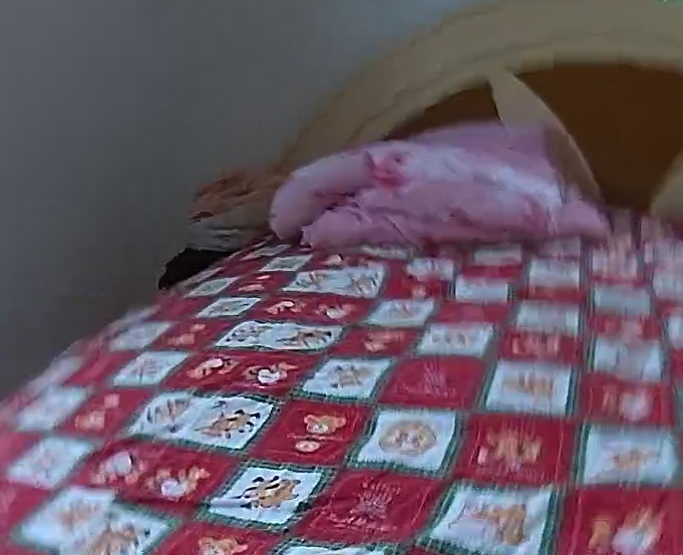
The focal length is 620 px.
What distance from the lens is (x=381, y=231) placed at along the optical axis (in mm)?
1069

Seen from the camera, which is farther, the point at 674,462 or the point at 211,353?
the point at 211,353

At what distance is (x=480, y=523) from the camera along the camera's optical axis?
38.8cm

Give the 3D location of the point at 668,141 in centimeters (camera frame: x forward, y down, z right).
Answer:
(123.7, -34.4, 69.9)

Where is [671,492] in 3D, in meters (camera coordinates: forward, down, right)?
(0.384, 0.153, 0.240)

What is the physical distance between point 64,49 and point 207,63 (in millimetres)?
422

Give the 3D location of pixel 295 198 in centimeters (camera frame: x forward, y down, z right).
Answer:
(116.3, -15.0, -9.1)

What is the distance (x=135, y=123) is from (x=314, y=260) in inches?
42.09

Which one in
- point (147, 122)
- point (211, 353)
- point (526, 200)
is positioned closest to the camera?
point (211, 353)

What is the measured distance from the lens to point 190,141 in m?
1.78

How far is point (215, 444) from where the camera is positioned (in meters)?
0.55

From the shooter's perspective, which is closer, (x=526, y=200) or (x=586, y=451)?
(x=586, y=451)

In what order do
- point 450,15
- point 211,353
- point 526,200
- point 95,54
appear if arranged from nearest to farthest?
1. point 211,353
2. point 526,200
3. point 450,15
4. point 95,54

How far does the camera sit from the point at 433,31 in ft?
4.61

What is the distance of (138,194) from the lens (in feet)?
6.03

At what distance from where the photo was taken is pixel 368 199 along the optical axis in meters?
1.10

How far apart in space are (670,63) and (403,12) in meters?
0.64

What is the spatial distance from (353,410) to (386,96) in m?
1.09

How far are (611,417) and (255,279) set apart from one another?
64.8 cm

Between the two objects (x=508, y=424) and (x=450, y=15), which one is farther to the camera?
(x=450, y=15)

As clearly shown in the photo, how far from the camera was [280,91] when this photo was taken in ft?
5.37

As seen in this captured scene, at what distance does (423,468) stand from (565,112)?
3.604 ft

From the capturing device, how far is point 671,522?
1.158 ft
